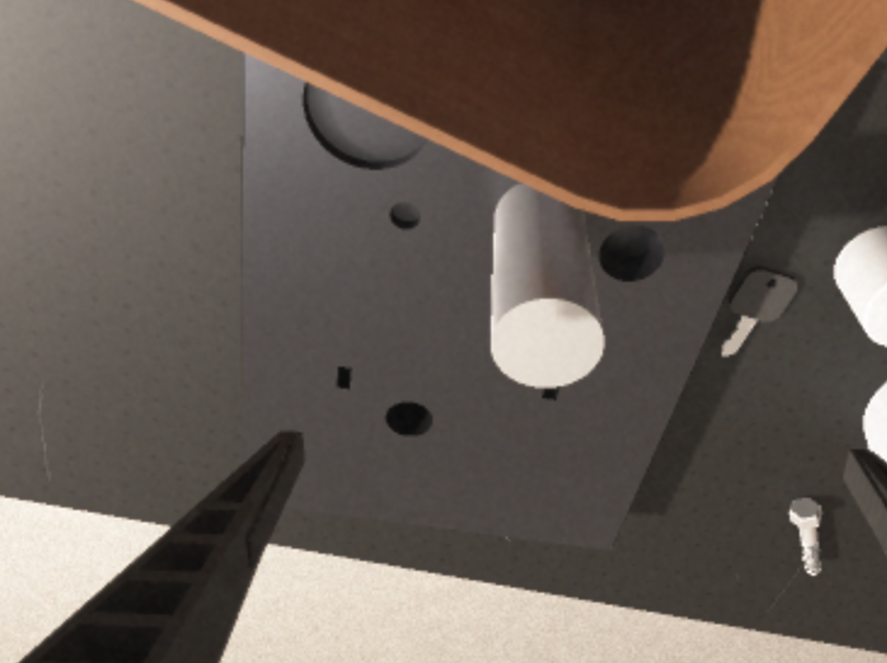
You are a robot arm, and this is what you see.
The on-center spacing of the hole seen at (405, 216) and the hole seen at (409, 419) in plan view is 8.9cm.
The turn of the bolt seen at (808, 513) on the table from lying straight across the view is 69°.
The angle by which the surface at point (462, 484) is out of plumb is 90°.
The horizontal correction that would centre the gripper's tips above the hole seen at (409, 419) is 10.8cm.
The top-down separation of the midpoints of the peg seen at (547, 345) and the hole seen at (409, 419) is 9.9cm.
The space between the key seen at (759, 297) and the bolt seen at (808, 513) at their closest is 9.8cm.
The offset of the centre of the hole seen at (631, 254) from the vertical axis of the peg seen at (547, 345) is 3.3cm.
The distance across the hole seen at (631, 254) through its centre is 2.2cm.
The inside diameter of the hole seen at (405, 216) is 1.0cm.
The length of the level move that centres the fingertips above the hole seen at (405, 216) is 4.6cm.
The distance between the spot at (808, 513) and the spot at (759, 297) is 12.2cm.
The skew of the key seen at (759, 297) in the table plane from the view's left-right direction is 74°.
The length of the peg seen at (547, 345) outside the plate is 6.4cm.
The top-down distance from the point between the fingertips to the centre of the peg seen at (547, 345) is 0.9cm.
